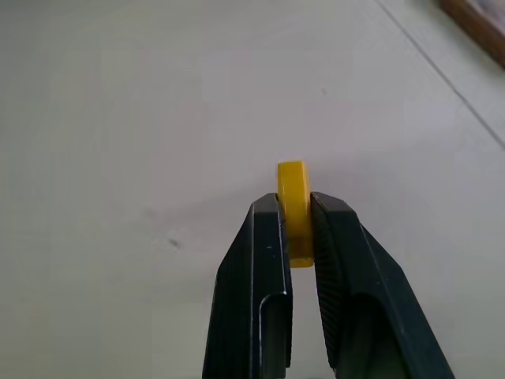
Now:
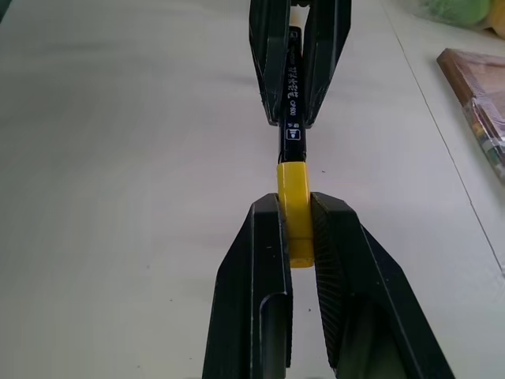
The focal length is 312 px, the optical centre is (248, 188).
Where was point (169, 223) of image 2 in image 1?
[56, 81]
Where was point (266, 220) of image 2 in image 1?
on the gripper
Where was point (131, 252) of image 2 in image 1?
[20, 113]
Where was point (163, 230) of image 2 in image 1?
[51, 88]
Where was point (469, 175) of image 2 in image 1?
out of view
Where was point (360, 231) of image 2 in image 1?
on the gripper
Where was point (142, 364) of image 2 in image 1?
[54, 196]
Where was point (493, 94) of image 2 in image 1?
out of view
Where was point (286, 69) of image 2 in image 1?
out of view
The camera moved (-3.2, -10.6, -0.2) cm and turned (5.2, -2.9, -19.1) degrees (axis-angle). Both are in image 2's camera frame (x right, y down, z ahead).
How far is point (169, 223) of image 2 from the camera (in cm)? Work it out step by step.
Match in image 1: (56, 81)
Lens distortion: small
With the camera's turn undone = (56, 81) rotated by (-5.2, 2.9, 19.1) degrees = (121, 63)
Disparity in y = 63 - 223 = -160 px
Pixels from centre = 63 - 188 = -125 px
Depth = (focal length · move down - pixels from centre · move ahead) / disparity = (312 · (-10.6) - (-125) · (-0.2)) / (-160) = (-3307.2 - 25) / (-160) = -3332.2 / (-160) = 20.8 cm
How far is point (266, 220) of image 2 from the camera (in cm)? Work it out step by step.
Match in image 1: it moves with the camera, so can't triangulate
Depth by eye ≈ 7.7 cm
